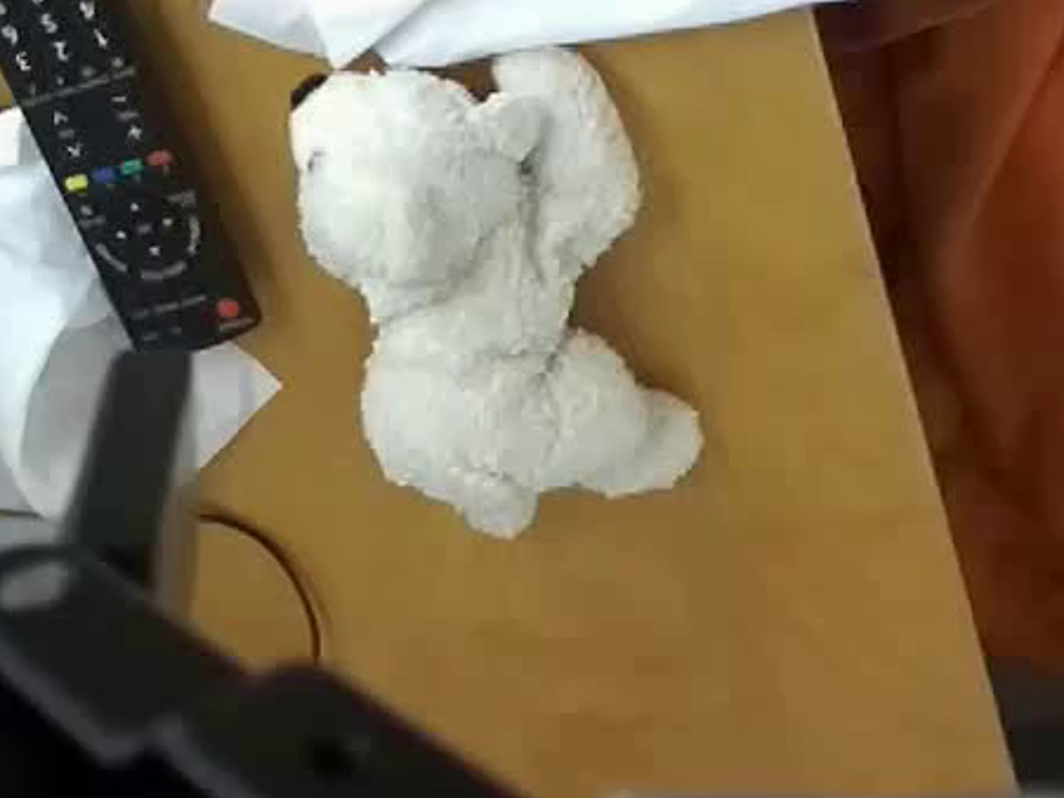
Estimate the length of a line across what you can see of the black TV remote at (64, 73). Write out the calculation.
Actual size ≈ 4.7 cm
Edges: (15, 97), (135, 41)
Size in the image = √((135 − 15)² + (97 − 41)²) = 132 px
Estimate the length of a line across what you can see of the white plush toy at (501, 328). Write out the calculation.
Actual size ≈ 14.7 cm
Edges: (439, 76), (541, 491)
Size in the image = √((541 − 439)² + (491 − 76)²) = 427 px
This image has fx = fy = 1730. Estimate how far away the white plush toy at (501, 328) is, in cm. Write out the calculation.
Distance = focal length × actual size ÷ size in the image = 1730 × 14.7 ÷ 427 = 59.6 cm
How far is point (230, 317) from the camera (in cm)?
63.2
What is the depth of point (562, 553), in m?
0.680
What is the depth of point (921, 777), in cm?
70.6
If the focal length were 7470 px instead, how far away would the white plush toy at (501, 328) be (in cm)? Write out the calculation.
Distance = focal length × actual size ÷ size in the image = 7470 × 14.7 ÷ 427 = 257.2 cm
